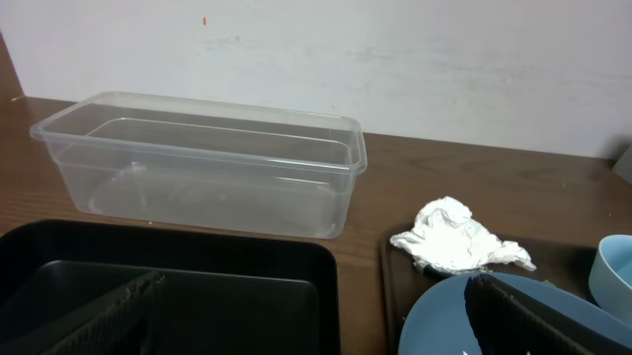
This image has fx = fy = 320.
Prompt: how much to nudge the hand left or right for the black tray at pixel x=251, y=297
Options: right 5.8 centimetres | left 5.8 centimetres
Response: left 5.8 centimetres

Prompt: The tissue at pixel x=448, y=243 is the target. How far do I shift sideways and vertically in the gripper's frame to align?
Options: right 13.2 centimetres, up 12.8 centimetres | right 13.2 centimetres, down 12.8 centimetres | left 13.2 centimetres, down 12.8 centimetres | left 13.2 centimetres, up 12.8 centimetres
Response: right 13.2 centimetres, down 12.8 centimetres

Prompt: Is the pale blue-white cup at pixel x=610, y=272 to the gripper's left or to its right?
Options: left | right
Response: right

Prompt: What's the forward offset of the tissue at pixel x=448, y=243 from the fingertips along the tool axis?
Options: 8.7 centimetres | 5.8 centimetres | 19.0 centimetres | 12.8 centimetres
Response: 19.0 centimetres

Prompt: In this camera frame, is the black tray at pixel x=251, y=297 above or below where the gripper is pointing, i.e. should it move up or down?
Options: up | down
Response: down

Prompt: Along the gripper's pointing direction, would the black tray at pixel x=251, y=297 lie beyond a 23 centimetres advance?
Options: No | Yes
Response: No

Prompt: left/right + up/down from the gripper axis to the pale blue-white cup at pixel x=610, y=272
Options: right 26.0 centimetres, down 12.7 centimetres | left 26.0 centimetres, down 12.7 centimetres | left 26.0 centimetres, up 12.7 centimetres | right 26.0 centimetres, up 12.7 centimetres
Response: right 26.0 centimetres, down 12.7 centimetres

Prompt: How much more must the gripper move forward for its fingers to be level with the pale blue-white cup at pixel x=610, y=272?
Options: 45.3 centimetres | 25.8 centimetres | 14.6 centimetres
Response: 14.6 centimetres

